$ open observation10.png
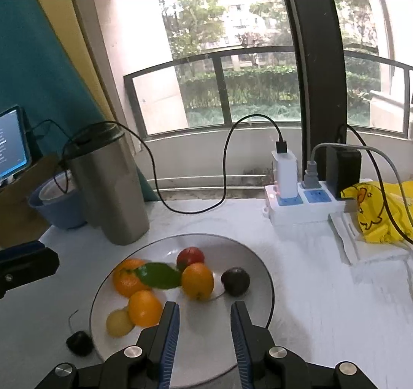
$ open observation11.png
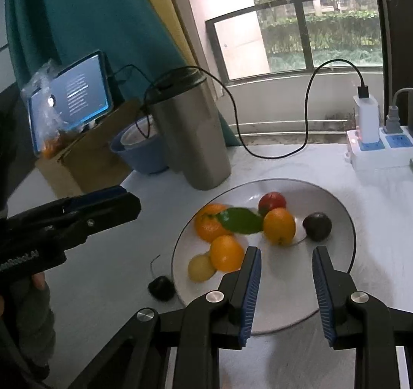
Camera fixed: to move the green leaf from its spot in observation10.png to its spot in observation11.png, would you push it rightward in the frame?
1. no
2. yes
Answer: 2
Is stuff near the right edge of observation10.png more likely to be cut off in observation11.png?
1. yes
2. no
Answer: 1
